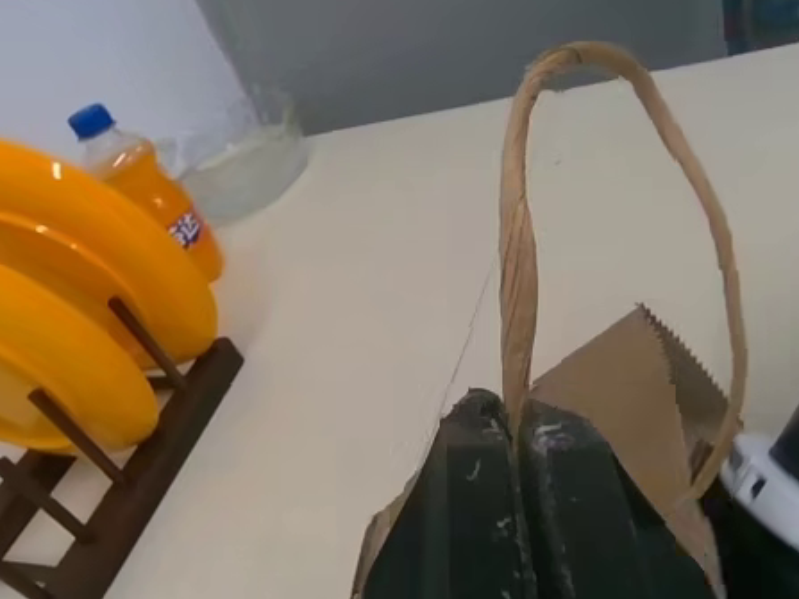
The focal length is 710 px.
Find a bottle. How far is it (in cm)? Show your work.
Location: (118, 158)
Edge pixels: (74, 115), (217, 245)
Size in the image = √((217 - 74)² + (245 - 115)²) = 193 px
True size ≈ 13.5 cm
Depth = focal length · true size / size in the image = 710 · 13.5 / 193 = 49.7 cm
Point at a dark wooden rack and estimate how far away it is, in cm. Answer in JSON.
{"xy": [63, 592], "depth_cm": 36.2}
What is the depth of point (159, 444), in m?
0.417
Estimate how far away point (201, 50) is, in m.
0.748
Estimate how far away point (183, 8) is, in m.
0.726
